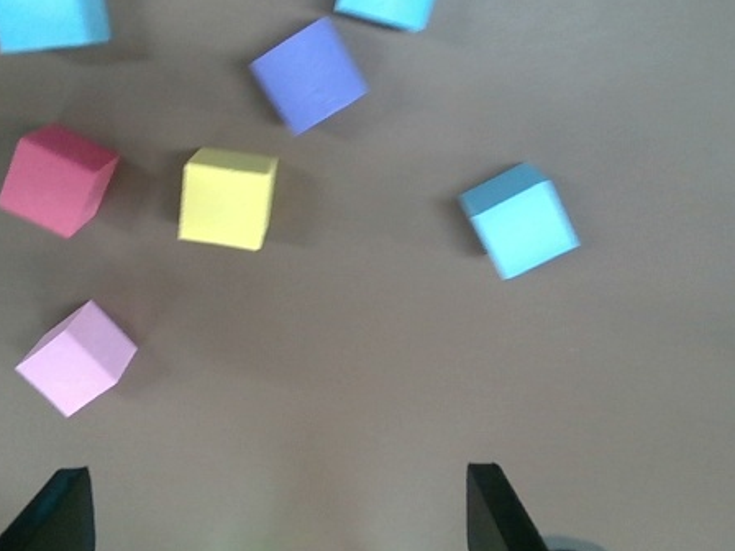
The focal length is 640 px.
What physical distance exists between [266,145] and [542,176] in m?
0.218

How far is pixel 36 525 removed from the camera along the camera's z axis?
119 millimetres

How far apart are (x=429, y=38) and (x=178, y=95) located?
204 mm

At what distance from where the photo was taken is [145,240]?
1.775 ft

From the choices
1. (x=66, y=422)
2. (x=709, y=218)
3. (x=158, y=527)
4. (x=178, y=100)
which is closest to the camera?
(x=178, y=100)

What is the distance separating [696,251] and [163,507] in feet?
1.857

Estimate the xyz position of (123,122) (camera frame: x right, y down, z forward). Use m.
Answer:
(-0.200, -0.126, 0.501)

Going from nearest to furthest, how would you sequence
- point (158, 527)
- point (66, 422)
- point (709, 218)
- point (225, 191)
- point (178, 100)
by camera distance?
point (225, 191)
point (178, 100)
point (709, 218)
point (66, 422)
point (158, 527)

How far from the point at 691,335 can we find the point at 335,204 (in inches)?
13.48

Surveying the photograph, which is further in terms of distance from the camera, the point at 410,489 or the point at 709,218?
the point at 410,489

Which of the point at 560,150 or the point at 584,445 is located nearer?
the point at 560,150

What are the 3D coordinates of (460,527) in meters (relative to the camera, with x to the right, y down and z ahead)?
(0.094, 0.259, 0.673)

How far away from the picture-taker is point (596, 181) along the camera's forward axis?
53.4 centimetres

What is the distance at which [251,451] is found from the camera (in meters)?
0.630

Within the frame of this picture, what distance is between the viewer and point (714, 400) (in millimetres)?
620

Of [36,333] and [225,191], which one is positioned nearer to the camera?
[225,191]

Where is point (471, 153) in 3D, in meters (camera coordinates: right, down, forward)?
(0.084, -0.100, 0.521)

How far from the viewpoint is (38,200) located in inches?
18.09

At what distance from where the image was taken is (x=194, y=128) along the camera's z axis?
0.505 meters

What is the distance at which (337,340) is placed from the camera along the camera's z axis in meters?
0.584

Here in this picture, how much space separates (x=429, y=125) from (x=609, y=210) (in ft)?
0.557

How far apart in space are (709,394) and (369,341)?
32.2 centimetres

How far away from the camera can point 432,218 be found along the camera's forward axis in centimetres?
54.2
